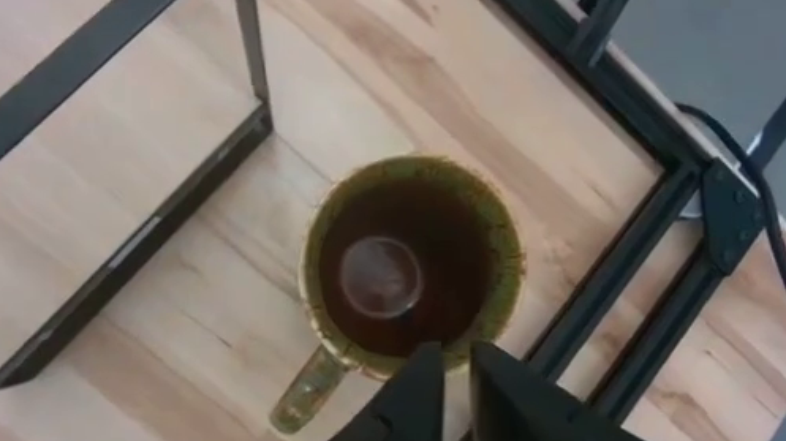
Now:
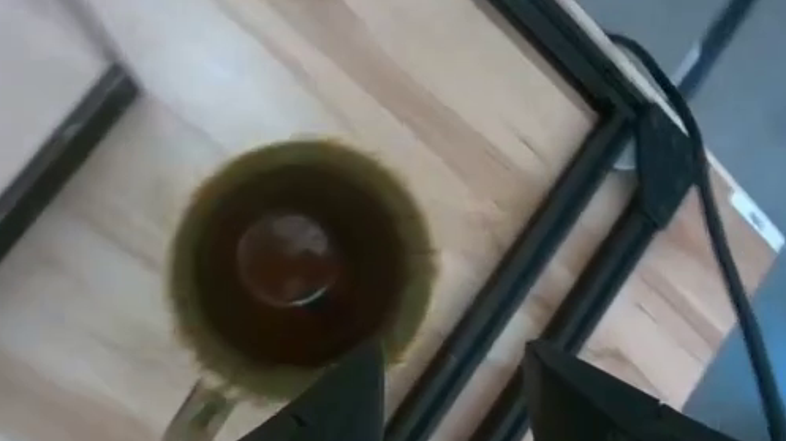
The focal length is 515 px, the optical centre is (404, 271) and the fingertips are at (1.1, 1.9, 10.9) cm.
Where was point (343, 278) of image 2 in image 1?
[428, 296]
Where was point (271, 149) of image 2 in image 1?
[387, 162]
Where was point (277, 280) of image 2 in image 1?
[371, 294]
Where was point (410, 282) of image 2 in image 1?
[501, 280]
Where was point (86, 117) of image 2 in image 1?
[233, 144]
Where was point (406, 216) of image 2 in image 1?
[501, 222]
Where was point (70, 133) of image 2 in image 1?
[221, 155]
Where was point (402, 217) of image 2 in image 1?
[497, 223]
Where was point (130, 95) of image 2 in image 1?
[265, 132]
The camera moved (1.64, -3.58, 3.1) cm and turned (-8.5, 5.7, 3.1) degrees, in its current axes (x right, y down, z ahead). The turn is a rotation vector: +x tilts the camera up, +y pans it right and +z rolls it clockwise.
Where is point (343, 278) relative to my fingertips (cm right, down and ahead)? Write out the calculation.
Same point in image 1: (428, 296)
Lens distortion: small
Without the rotation = (428, 296) rotated by (8.5, -5.7, -3.1) degrees = (376, 219)
Parallax in y = 219 - 278 = -59 px
Pixels from centre = 219 - 271 = -52 px
Depth = (focal length × move down - pixels from centre × move ahead) / parallax = (515 × (-3.58) - (-52) × 3.1) / (-59) = (-1843.7 - (-161.2)) / (-59) = -1682.5 / (-59) = 28.5 cm
Right of the camera = (x - centre x) × depth / focal length = (343 - 404) × 28.5 / 515 = -3.4 cm
Down from the camera = (y - centre y) × depth / focal length = (278 - 271) × 28.5 / 515 = 0.4 cm
From the fingertips = (right, down, depth) - fingertips = (-3.4, 0.4, 28.5) - (1.1, 1.9, 10.9) = (-4.5, -1.5, 17.6) cm
Is that point where the fingertips would close? no
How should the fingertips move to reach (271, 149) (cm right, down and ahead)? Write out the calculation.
Same point in image 1: (387, 162)
Lens distortion: small
Without the rotation = (387, 162) rotated by (8.5, -5.7, -3.1) degrees = (325, 80)
Parallax in y = 80 - 149 = -69 px
Pixels from centre = 80 - 271 = -191 px
Depth = (focal length × move down - pixels from centre × move ahead) / parallax = (515 × (-3.58) - (-191) × 3.1) / (-69) = (-1843.7 - (-592.1)) / (-69) = -1251.6 / (-69) = 18.1 cm
Right of the camera = (x - centre x) × depth / focal length = (271 - 404) × 18.1 / 515 = -4.7 cm
Down from the camera = (y - centre y) × depth / focal length = (149 - 271) × 18.1 / 515 = -4.3 cm
From the fingertips = (right, down, depth) - fingertips = (-4.7, -4.3, 18.1) - (1.1, 1.9, 10.9) = (-5.8, -6.2, 7.2) cm
Is that point where the fingertips would close? no
